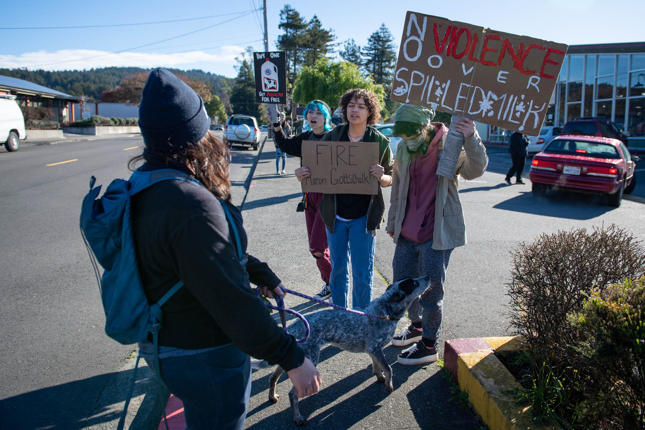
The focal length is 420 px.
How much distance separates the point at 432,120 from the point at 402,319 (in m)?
1.91

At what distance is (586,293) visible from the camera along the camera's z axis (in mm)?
2297

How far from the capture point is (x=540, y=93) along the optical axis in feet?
10.1

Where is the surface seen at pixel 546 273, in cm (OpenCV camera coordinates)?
(135, 35, 251)

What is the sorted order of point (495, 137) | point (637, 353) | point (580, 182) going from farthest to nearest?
point (495, 137) → point (580, 182) → point (637, 353)

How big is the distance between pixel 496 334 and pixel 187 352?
308 cm

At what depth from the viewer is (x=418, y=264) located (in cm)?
338

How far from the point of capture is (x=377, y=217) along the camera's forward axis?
3525 mm

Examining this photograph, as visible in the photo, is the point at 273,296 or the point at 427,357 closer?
the point at 273,296

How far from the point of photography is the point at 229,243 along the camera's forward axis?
1.40 meters

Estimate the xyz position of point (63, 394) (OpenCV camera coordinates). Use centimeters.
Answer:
(-183, 127, 293)

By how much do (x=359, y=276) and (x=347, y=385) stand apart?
87 cm

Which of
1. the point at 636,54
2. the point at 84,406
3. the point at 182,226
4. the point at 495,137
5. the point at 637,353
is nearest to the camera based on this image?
the point at 182,226

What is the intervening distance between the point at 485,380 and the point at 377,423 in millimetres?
742

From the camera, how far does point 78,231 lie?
698cm

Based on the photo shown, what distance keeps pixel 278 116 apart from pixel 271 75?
1.33 meters

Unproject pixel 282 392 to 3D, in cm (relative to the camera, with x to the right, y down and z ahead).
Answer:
(-29, 129, 301)

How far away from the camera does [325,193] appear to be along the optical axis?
3.56m

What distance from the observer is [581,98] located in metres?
28.0

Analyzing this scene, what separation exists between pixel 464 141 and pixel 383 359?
64.6 inches

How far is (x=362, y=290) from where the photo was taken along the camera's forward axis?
3.52 metres

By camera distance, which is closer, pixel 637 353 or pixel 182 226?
pixel 182 226

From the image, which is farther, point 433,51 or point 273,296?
point 433,51
